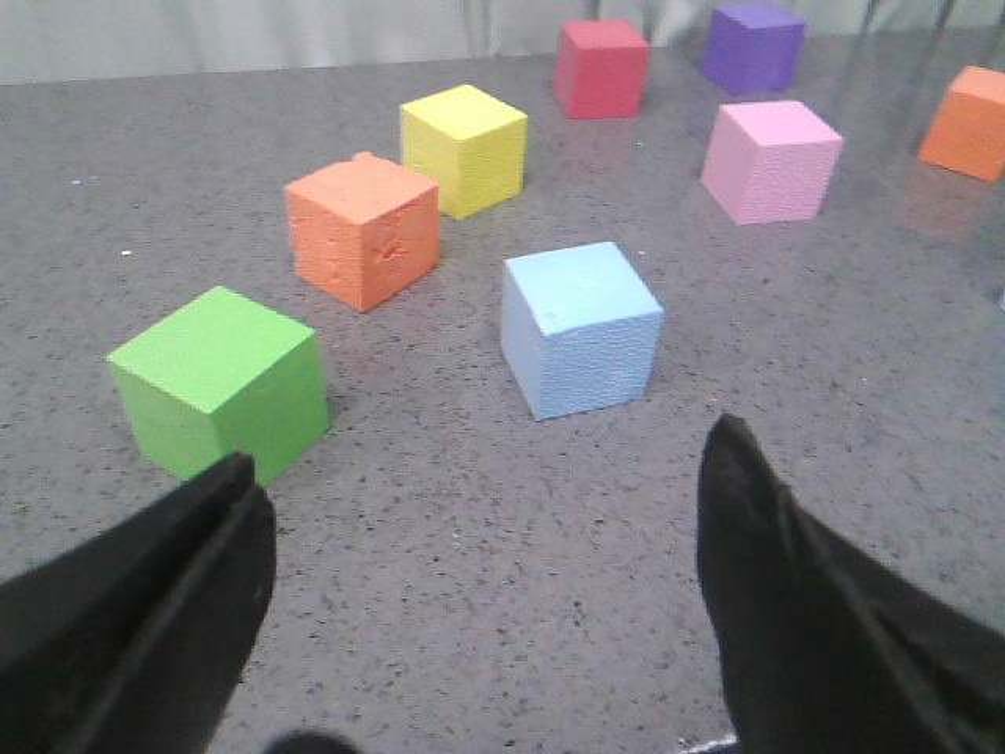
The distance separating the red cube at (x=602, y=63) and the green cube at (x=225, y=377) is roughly 431 mm.
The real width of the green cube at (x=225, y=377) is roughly 96 mm.
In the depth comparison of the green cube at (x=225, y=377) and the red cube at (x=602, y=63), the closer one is the green cube.
